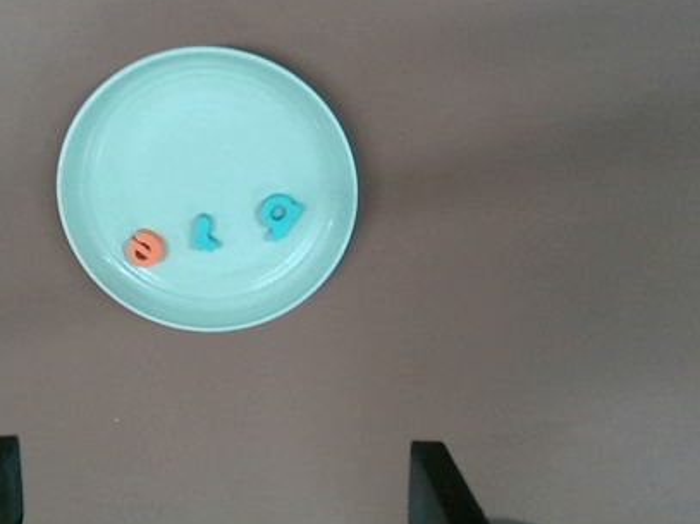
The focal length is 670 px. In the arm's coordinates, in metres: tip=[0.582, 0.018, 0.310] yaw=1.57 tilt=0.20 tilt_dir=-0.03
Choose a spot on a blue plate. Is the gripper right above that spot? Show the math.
Blue plate: pixel (205, 150)
Going straight down, the gripper lands at: (247, 160)
Gap right in the picture ≈ -0.028 m
Gap up in the picture ≈ 0.007 m
Picture right, in the arm's axes = (cos(yaw), sin(yaw)) = (cos(1.57), sin(1.57)) = (0.001, 1.000)
Picture up, in the arm's axes = (-sin(yaw), cos(yaw)) = (-1.000, 0.001)
Move = gap right × picture right + gap up × picture up = -0.028 × (0.001, 1.000) + 0.007 × (-1.000, 0.001) = (-0.007, -0.028) m
Target = tip + move = (0.582, 0.018) + (-0.007, -0.028) = (0.575, -0.010) m
Length of the move = √((-0.007)² + (-0.028)²) = 0.029 m
Lined up (within 0.02 m)? 0.029 ≥ 0.02, so no
